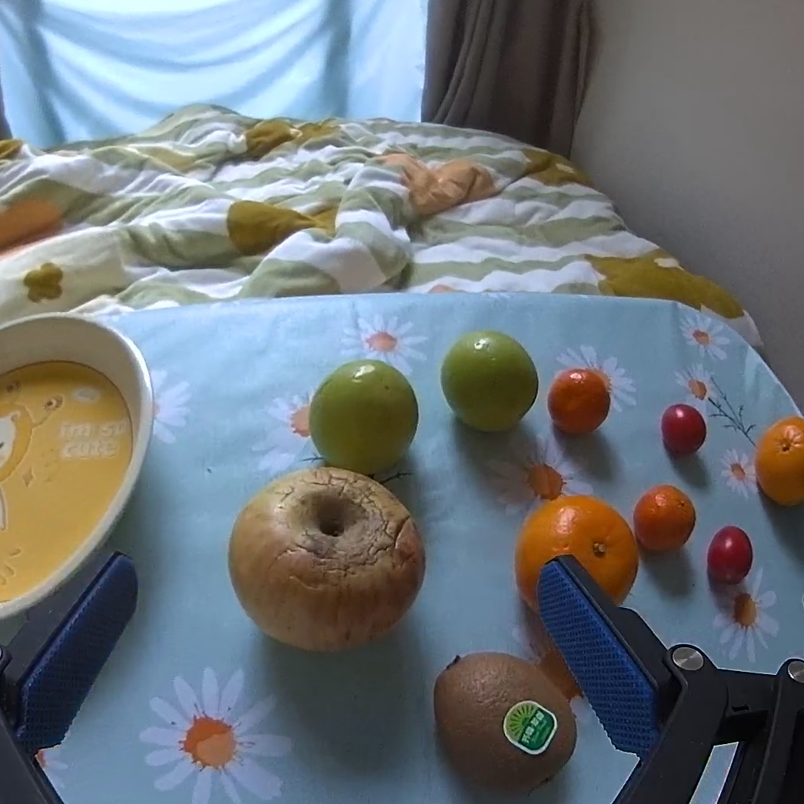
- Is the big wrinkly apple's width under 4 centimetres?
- No
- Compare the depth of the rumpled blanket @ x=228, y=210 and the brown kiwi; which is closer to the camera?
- The brown kiwi
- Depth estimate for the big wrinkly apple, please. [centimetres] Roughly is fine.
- 15 centimetres
